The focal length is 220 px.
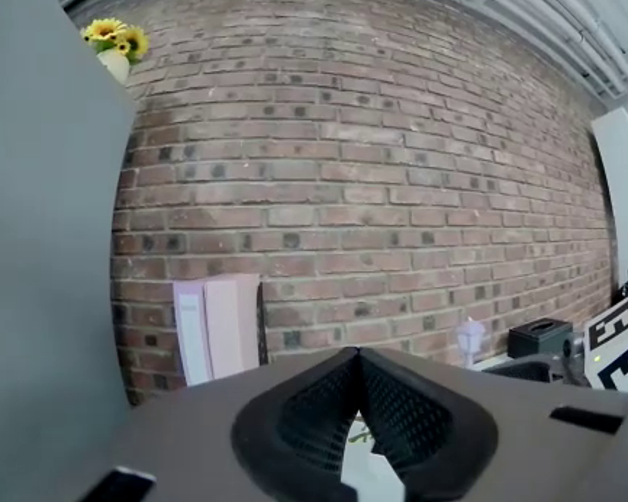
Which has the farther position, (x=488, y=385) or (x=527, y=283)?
(x=527, y=283)

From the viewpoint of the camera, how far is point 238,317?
0.904ft

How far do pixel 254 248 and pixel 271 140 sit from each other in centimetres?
28.2

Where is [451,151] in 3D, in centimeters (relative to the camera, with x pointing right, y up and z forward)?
(42.2, 31.6, 55.7)

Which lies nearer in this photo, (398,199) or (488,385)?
(488,385)

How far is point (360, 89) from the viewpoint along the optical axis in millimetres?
552

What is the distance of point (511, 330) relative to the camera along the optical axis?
1.720ft

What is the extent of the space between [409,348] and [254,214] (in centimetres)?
52.9

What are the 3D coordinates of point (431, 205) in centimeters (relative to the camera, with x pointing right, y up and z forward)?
(32.6, 12.9, 54.7)

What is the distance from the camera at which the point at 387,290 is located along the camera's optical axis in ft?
1.750

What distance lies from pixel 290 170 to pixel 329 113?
203mm

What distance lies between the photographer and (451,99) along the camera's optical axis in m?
0.567

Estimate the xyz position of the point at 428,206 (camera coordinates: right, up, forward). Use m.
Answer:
(0.316, 0.124, 0.546)

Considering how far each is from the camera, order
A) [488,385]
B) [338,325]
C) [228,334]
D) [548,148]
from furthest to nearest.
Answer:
[548,148] → [338,325] → [228,334] → [488,385]

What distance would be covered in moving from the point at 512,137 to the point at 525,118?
0.672ft

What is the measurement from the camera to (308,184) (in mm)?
534

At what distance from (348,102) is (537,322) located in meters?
0.960

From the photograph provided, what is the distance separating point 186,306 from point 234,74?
2.132 feet

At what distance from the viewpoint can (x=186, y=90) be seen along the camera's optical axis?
1.750ft

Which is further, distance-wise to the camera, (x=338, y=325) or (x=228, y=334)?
(x=338, y=325)

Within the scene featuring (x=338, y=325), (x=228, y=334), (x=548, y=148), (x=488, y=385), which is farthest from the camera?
(x=548, y=148)

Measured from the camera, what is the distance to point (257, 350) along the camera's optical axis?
38.3 centimetres

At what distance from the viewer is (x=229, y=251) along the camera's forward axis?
522 mm
